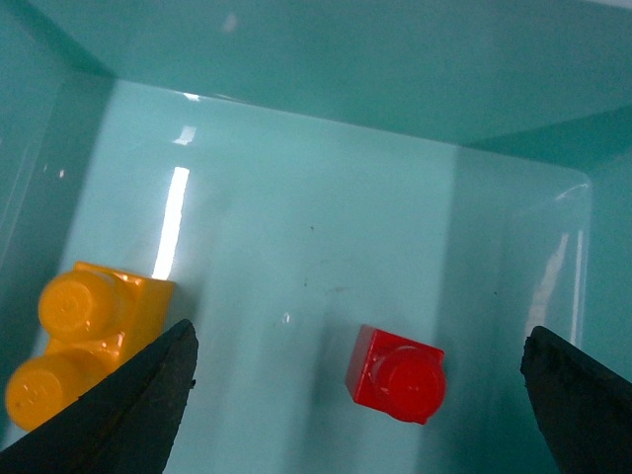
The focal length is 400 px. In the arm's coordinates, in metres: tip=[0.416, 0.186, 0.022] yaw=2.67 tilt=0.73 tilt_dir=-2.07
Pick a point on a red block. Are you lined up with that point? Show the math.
Red block: at (398, 374)
Where the gripper would land if lowered straight down: (334, 333)
Offset right in the image ≈ 0.020 m
Offset up in the image ≈ -0.013 m
Image right, in the arm's axes = (cos(yaw), sin(yaw)) = (cos(2.67), sin(2.67)) = (-0.891, 0.454)
Image up, in the arm's axes = (-sin(yaw), cos(yaw)) = (-0.454, -0.891)
Move = offset right * image right + offset up * image up = 0.020 * (-0.891, 0.454) + (-0.013) * (-0.454, -0.891) = (-0.012, 0.021) m
Target = tip + move = (0.416, 0.186) + (-0.012, 0.021) = (0.404, 0.207) m
Length of the move = sqrt((-0.012)^2 + 0.021^2) = 0.024 m
Lined up (within 0.02 m)? 0.024 >= 0.02, so no
